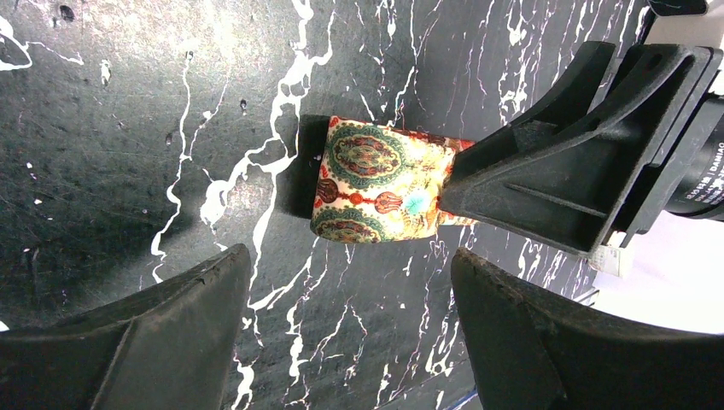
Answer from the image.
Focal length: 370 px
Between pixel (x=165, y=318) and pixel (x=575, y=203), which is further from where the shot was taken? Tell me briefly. Pixel (x=575, y=203), by depth.
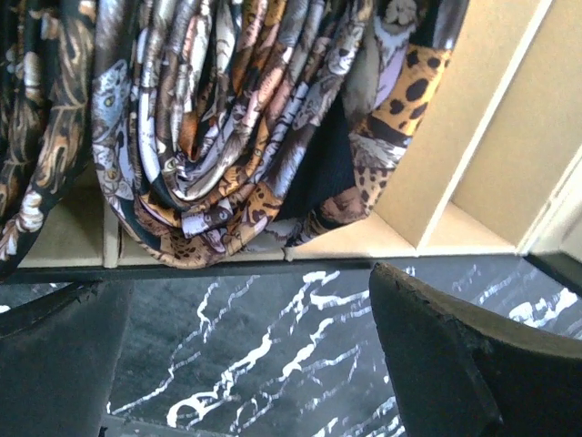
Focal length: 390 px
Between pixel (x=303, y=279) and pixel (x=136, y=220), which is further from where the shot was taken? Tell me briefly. Pixel (x=303, y=279), by depth.
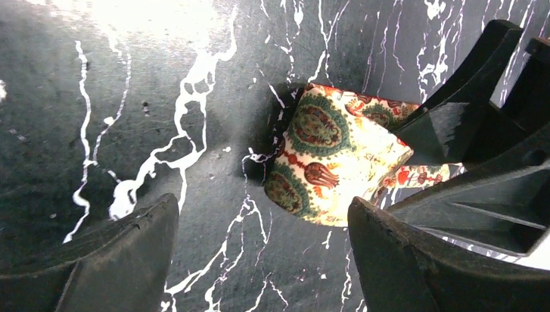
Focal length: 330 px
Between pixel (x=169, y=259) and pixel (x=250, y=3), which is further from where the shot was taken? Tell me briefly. Pixel (x=250, y=3), by depth.
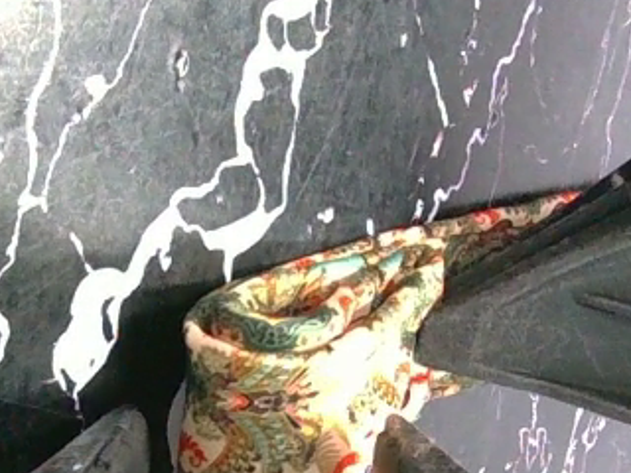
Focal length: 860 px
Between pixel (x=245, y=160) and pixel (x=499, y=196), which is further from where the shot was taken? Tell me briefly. Pixel (x=499, y=196), by depth.
